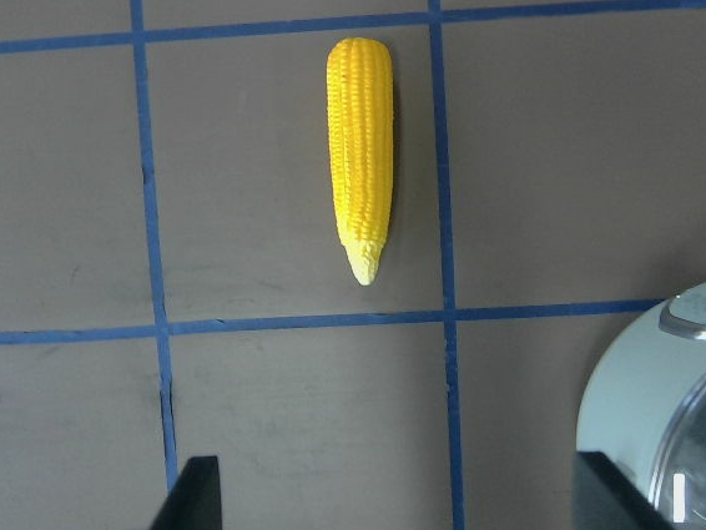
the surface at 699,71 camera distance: 455mm
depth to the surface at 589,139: 462mm
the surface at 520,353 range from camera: 478mm
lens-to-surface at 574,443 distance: 482mm
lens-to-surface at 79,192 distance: 477mm
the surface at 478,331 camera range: 478mm
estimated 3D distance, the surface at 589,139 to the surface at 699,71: 100mm
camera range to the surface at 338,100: 427mm
